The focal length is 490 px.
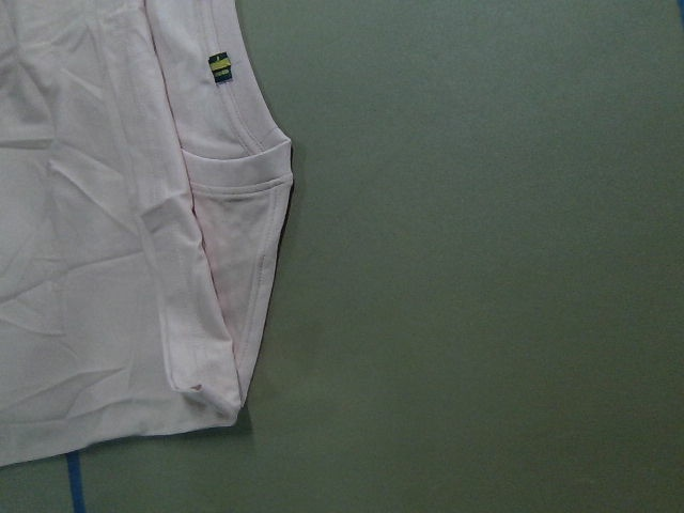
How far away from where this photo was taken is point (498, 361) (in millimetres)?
245

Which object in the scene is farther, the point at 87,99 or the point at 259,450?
the point at 87,99

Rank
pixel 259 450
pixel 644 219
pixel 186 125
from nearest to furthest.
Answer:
1. pixel 644 219
2. pixel 259 450
3. pixel 186 125

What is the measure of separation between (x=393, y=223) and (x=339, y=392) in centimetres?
9.6

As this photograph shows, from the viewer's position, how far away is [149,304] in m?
0.300

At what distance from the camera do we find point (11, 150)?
0.333m

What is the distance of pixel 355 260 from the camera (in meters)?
0.267

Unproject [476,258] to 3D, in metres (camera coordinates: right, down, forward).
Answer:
(0.067, 0.002, 0.250)

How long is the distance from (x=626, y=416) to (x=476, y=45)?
0.195m

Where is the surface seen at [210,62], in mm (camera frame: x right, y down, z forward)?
(-79, -115, 294)

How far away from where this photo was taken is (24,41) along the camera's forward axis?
0.329 metres

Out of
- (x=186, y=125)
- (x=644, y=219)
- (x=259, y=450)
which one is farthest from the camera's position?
(x=186, y=125)

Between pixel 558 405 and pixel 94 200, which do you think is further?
pixel 94 200

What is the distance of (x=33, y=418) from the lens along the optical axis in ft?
1.036

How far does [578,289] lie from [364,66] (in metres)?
0.159

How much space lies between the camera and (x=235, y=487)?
0.282 m

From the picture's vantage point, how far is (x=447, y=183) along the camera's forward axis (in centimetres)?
25.5

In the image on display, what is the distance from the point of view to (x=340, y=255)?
27.0 cm

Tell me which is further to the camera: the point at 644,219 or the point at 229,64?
the point at 229,64

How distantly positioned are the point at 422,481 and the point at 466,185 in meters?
0.153

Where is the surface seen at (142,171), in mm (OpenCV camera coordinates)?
(-122, -51, 302)

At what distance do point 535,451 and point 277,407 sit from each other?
0.446 ft

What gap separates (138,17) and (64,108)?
0.076m
